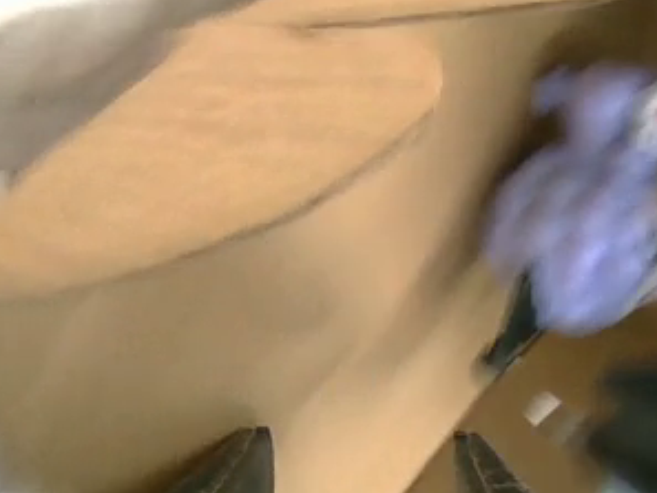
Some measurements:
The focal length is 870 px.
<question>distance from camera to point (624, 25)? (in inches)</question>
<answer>7.6 inches</answer>
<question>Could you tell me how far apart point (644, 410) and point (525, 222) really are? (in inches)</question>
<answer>1.8 inches</answer>
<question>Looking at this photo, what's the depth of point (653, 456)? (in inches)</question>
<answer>6.8 inches</answer>
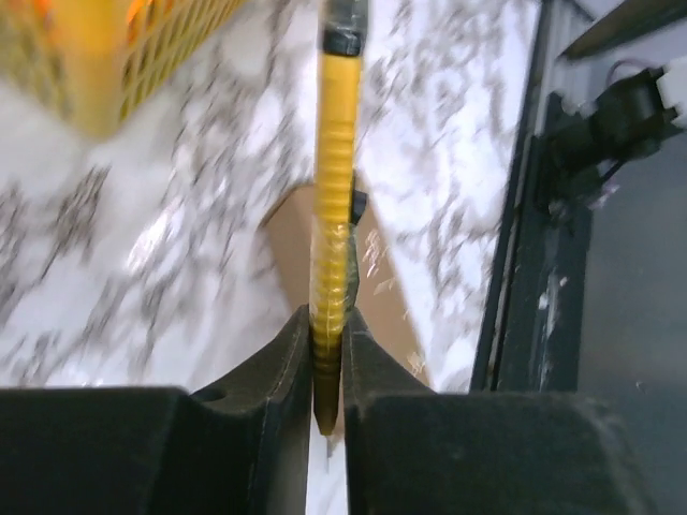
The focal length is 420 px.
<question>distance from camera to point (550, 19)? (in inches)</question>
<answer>25.7 inches</answer>
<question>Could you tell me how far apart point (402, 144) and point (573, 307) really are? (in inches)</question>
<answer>11.9 inches</answer>
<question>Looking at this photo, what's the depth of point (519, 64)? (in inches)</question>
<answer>23.1 inches</answer>
